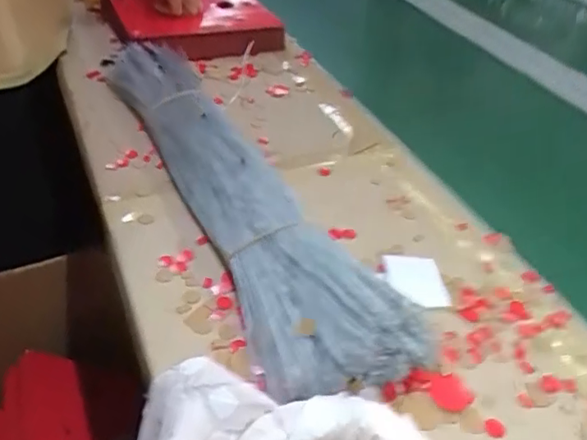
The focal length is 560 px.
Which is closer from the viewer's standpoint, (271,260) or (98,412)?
(271,260)

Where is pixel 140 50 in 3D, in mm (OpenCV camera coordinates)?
(-209, -232, 768)

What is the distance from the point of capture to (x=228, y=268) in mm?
465

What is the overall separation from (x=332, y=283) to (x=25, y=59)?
57.0 cm

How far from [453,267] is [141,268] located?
269 millimetres

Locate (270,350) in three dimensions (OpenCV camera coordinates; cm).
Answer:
(-1.7, 9.5, 40.8)

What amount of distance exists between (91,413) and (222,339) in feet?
1.909

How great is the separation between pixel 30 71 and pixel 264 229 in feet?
1.585

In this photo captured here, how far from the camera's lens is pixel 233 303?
446 mm

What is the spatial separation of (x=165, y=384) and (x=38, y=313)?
60.7 cm

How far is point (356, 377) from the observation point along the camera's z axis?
369 millimetres

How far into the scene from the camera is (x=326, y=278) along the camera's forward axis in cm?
42.2

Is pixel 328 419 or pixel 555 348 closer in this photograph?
pixel 328 419

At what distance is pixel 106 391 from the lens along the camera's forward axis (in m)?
0.880

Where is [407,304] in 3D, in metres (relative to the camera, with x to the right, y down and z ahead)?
(0.083, 0.061, 0.409)

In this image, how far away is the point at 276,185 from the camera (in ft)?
1.717

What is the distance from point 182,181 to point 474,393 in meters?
0.319

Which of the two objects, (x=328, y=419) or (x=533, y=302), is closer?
(x=328, y=419)

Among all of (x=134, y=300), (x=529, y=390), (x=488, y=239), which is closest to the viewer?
(x=529, y=390)

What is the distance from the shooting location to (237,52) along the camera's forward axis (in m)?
0.833

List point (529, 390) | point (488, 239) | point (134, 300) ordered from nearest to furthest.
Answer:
point (529, 390) → point (134, 300) → point (488, 239)

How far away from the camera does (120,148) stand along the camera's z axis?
1.952 feet

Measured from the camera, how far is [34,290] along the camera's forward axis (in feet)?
2.919
